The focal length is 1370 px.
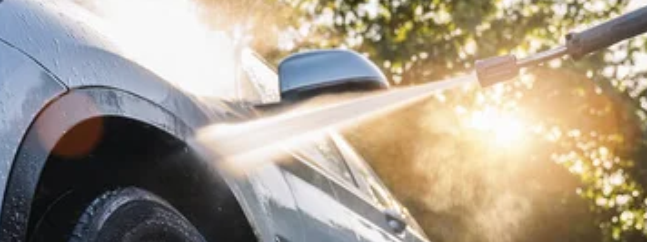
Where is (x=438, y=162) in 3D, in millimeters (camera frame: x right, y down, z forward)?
(2208, 801, 26383)

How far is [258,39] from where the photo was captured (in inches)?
1175

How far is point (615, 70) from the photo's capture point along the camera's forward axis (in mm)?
31612

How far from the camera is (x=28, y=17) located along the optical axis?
217cm

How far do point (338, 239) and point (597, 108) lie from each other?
92.6 ft

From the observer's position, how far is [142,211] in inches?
92.1

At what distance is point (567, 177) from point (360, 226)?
28587 millimetres

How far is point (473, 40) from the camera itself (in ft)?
93.4

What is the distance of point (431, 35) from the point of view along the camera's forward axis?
28834 millimetres

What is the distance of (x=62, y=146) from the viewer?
7.02ft

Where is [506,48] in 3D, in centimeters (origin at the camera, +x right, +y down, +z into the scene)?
(381, -152, 2883)

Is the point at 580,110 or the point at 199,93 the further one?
the point at 580,110

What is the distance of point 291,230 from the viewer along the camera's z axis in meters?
2.99

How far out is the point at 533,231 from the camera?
32044 mm

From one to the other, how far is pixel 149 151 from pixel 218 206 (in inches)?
9.2

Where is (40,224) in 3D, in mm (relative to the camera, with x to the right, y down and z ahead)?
(-443, 162, 2134)

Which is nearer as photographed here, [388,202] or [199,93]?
[199,93]

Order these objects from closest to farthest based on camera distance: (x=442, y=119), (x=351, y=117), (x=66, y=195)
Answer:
(x=66, y=195), (x=351, y=117), (x=442, y=119)

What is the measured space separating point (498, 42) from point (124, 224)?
26.9m

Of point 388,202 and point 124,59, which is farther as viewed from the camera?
point 388,202

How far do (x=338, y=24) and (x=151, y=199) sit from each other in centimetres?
2775

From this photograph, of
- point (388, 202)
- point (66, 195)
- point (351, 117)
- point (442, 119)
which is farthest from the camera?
point (442, 119)

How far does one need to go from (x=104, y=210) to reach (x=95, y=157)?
146mm
